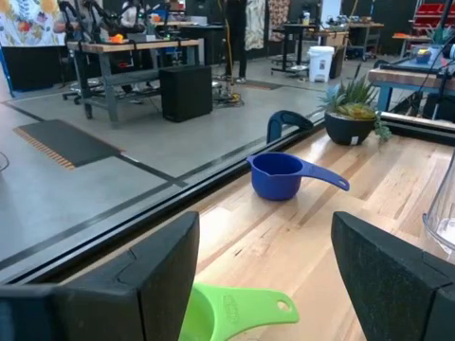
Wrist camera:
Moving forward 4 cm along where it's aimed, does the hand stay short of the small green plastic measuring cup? Yes.
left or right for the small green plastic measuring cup I'd say left.
